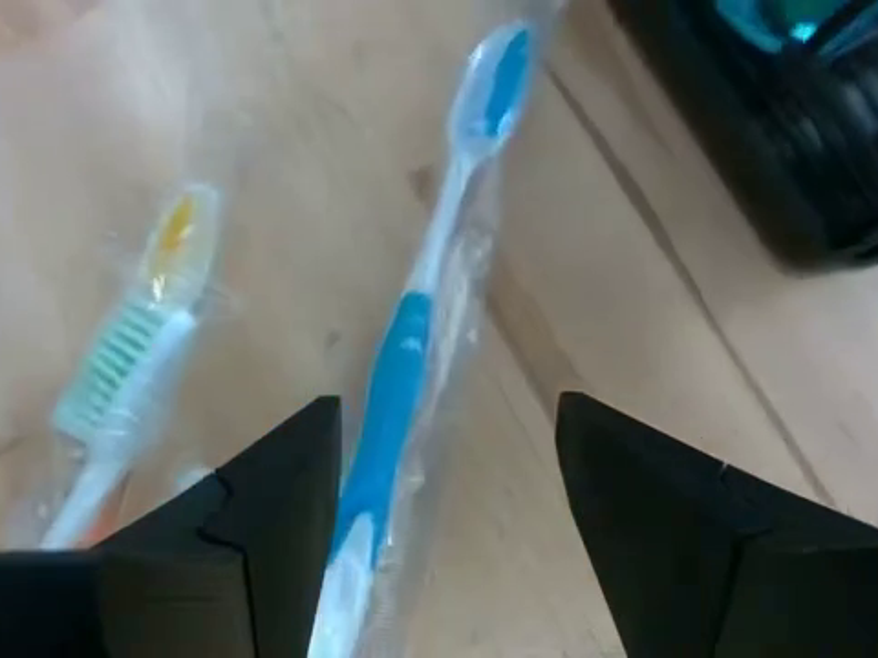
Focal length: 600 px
1. What's the lateral misalignment of the green-and-yellow wrapped toothbrush at (127, 364) relative to the jaws?
Options: 7 cm left | 7 cm right
7 cm left
2. What's the range from the camera to the wrapped blue toothbrush at (408, 364)?
Options: 7 cm | 13 cm | 25 cm
13 cm
3. Gripper-to-wrapped blue toothbrush at (408, 364) alignment offset, please. (in cm)
1 cm left, 0 cm up
